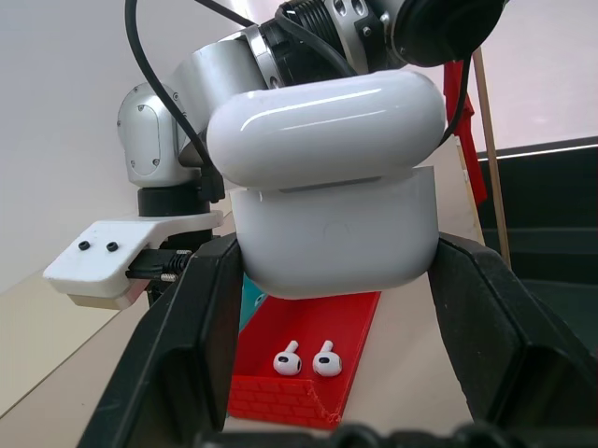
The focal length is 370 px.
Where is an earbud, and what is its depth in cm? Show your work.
Position in the image: (287, 363)
Edge pixels: (282, 352), (299, 370)
Apparent size = √((299 - 282)² + (370 - 352)²) = 25 px
True size ≈ 1.6 cm
Distance = focal length · true size / apparent size = 370 · 1.6 / 25 = 23.7 cm
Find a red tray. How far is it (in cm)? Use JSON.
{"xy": [306, 399], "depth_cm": 19.1}
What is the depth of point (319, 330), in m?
0.270
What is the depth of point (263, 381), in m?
0.199
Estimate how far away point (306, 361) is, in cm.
24.4
